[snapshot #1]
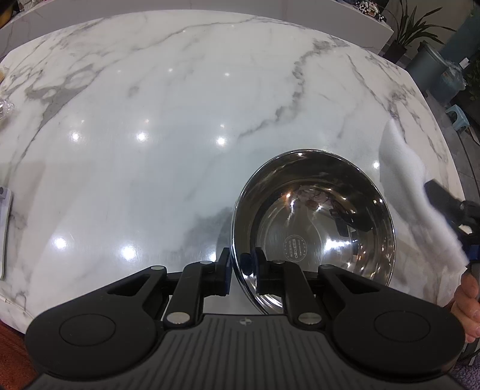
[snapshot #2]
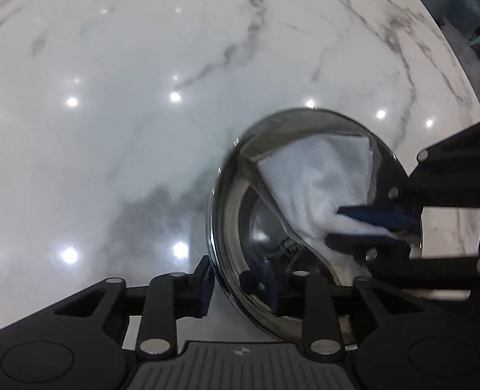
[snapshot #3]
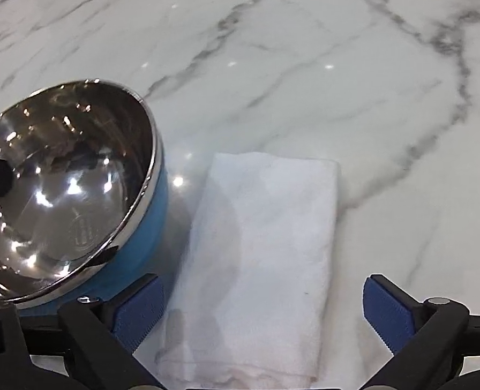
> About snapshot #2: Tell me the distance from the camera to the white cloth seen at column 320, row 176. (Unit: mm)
approx. 178 mm
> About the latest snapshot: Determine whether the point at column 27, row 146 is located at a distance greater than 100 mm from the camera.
yes
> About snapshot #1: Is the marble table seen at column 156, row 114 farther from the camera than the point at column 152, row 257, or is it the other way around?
the marble table seen at column 156, row 114
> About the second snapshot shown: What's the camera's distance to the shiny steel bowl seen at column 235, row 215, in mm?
approx. 158 mm
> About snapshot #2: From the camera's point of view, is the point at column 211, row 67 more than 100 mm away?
yes
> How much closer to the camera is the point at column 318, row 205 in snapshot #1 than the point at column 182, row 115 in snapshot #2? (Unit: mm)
33 mm
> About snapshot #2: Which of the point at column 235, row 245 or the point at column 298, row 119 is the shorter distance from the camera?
the point at column 235, row 245
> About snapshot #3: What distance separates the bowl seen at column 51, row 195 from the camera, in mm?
approx. 210 mm
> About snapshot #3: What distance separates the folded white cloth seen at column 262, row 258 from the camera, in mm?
approx. 204 mm
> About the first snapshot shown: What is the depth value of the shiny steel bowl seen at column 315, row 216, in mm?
approx. 187 mm
